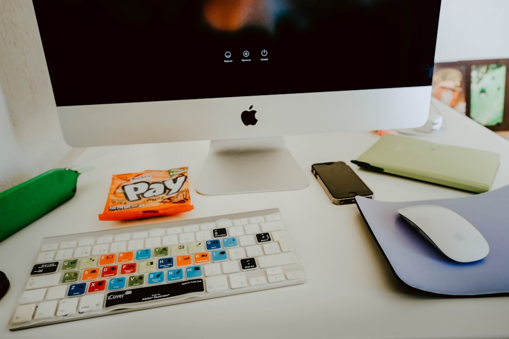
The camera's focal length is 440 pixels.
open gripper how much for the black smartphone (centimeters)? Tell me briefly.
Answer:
Something like 5.0 cm.
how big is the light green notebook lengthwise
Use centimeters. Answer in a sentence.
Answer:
It's 19.5 cm long.
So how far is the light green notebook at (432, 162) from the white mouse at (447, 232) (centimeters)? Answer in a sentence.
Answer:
They're about 18.2 cm apart.
